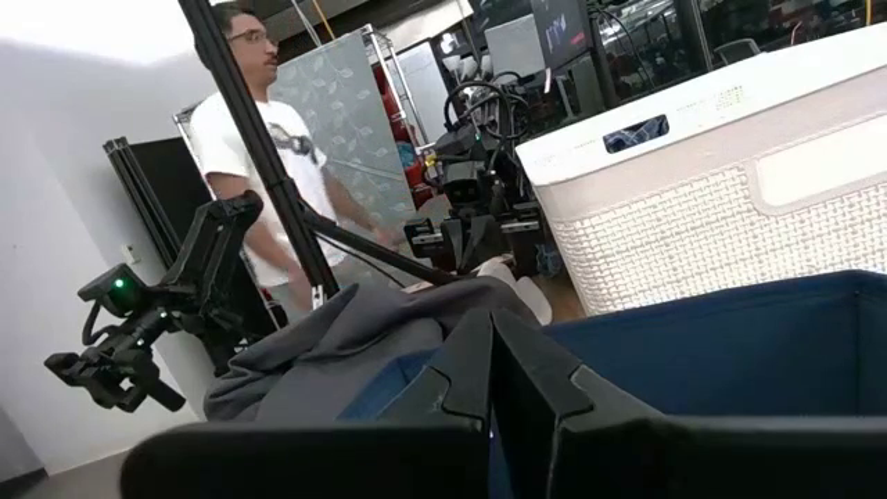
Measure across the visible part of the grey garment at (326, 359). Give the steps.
Actual span ≈ 29.6 cm
Opposite edges: (208, 417), (495, 279)
Span in the image = √((495 - 208)² + (417 - 279)²) = 318 px
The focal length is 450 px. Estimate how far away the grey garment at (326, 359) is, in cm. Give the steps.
Depth = focal length × actual span / span in the image = 450 × 29.6 / 318 = 41.9 cm
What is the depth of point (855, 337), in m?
0.212
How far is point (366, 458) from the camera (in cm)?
3.4
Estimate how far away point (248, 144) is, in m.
0.743
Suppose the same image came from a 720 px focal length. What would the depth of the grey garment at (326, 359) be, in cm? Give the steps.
Depth = focal length × actual span / span in the image = 720 × 29.6 / 318 = 67.0 cm
